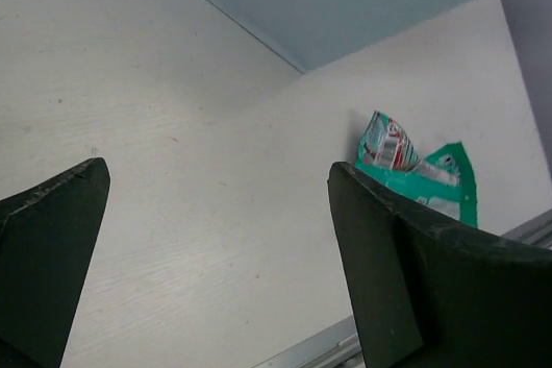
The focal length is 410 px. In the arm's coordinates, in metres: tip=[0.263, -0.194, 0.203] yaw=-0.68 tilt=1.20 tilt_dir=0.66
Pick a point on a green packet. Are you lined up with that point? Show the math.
Green packet: at (438, 181)
Spot straight below the gripper: (102, 200)
Gap right in the image ≈ 0.329 m
Gap up in the image ≈ 0.026 m
Image right, in the arm's axes = (cos(yaw), sin(yaw)) = (cos(-0.68), sin(-0.68)) = (0.778, -0.629)
Image up, in the arm's axes = (-sin(yaw), cos(yaw)) = (0.629, 0.778)
Move = gap right × image right + gap up × image up = 0.329 × (0.778, -0.629) + 0.026 × (0.629, 0.778) = (0.272, -0.187) m
Target = tip + move = (0.263, -0.194) + (0.272, -0.187) = (0.535, -0.381) m
Length of the move = √(0.272² + (-0.187)²) = 0.330 m
Lined up (within 0.02 m)? 0.330 ≥ 0.02, so no
